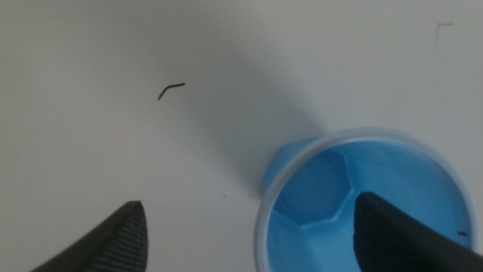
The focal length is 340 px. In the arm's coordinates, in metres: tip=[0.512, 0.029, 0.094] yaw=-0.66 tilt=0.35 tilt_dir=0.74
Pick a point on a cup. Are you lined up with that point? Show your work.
Cup: at (317, 187)
Where the gripper would land: (244, 185)
Gap right in the image: about 0.040 m
Gap up in the image: about -0.002 m
Image right, in the arm's axes = (cos(yaw), sin(yaw)) = (cos(-0.66), sin(-0.66)) = (0.790, -0.613)
Image up, in the arm's axes = (-sin(yaw), cos(yaw)) = (0.613, 0.790)
Move = gap right * image right + gap up * image up = 0.040 * (0.790, -0.613) + (-0.002) * (0.613, 0.790) = (0.030, -0.026) m
Target = tip + move = (0.512, 0.029) + (0.030, -0.026) = (0.542, 0.003) m
Distance to move = sqrt(0.030^2 + (-0.026)^2) = 0.040 m
Lined up (within 0.02 m)? 0.040 >= 0.02, so no
